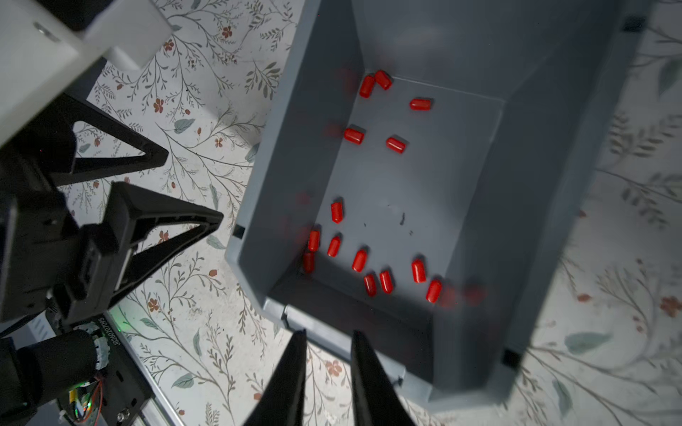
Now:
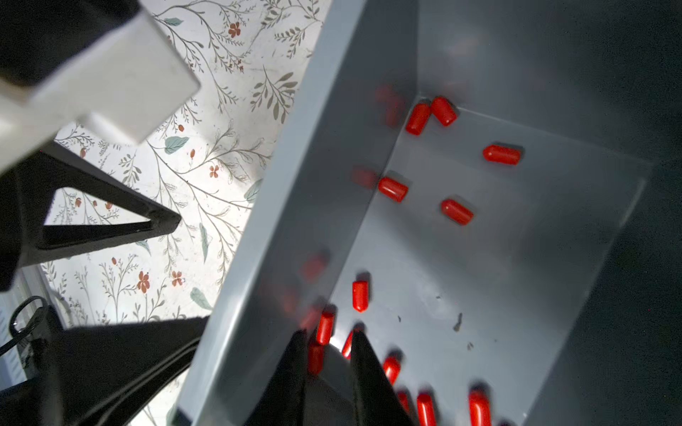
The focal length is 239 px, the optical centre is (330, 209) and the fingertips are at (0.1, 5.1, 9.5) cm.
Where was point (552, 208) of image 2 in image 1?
[451, 135]
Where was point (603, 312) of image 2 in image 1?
[483, 197]
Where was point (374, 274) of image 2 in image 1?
[345, 198]
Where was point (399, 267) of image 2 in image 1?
[362, 189]
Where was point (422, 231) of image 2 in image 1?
[375, 162]
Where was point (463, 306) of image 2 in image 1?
[404, 207]
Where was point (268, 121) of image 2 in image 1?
[259, 99]
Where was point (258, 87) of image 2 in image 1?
[250, 75]
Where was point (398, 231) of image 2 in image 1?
[359, 165]
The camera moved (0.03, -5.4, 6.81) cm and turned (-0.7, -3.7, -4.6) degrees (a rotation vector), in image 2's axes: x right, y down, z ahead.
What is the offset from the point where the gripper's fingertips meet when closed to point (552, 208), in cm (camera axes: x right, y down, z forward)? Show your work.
Same point in image 1: (451, 135)
Lens distortion: small
Corrected for the turn = (451, 135) rotated by (0.7, 3.7, 4.6) degrees = (478, 140)
Parallax in x = 478 - 552 = -74 px
Pixels from centre = 478 - 330 = 148 px
Depth = (focal length * move right - pixels from centre * move ahead) / parallax = (239 * 0.03 - 148 * 6.81) / (-74) = (7.17 - 1007.88) / (-74) = -1000.71 / (-74) = 13.5 cm
Right of the camera = (x - centre x) * depth / focal length = (552 - 330) * 13.5 / 239 = 12.5 cm
Down from the camera = (y - centre y) * depth / focal length = (208 - 209) * 13.5 / 239 = -0.1 cm
From the fingertips = (right, down, depth) - fingertips = (12.5, -0.1, 13.5) - (0.1, 5.1, 9.5) = (12.4, -5.2, 4.0) cm
Would closing now pinch that exact spot? no
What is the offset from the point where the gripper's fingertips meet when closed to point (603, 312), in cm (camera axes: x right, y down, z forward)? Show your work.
Same point in image 1: (483, 197)
Lens distortion: small
Corrected for the turn = (483, 197) rotated by (0.7, 3.7, 4.6) degrees = (506, 207)
Parallax in y = 207 - 312 = -105 px
Pixels from centre = 207 - 209 = -2 px
Depth = (focal length * move down - pixels from centre * move ahead) / parallax = (239 * (-5.4) - (-2) * 6.81) / (-105) = (-1290.6 - (-13.62)) / (-105) = -1276.98 / (-105) = 12.2 cm
Right of the camera ~ 14.0 cm
Down from the camera ~ 5.0 cm
From the fingertips = (right, down, depth) - fingertips = (14.0, 5.0, 12.2) - (0.1, 5.1, 9.5) = (13.9, -0.1, 2.7) cm
Would closing now pinch that exact spot? no
